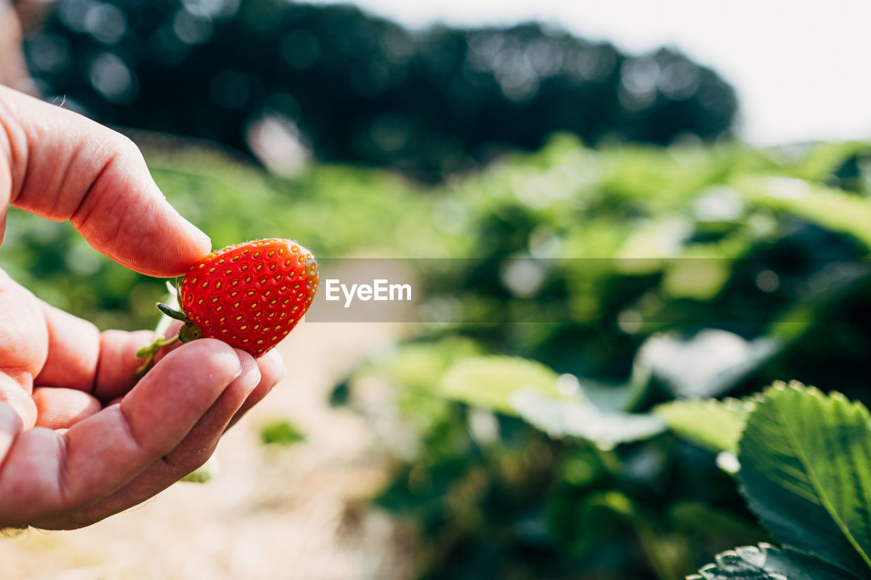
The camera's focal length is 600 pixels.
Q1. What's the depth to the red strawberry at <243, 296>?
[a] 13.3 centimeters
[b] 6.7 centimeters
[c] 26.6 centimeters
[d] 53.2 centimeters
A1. a

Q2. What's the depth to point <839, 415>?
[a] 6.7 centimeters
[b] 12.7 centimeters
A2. b

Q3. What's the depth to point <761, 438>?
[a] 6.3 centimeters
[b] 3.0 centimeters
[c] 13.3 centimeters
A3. c

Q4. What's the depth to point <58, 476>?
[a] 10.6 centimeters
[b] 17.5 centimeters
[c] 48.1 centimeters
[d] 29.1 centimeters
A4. a

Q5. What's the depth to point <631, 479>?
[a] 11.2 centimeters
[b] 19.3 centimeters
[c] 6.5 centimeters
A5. b

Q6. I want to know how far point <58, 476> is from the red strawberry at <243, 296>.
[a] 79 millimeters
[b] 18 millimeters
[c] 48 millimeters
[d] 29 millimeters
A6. c

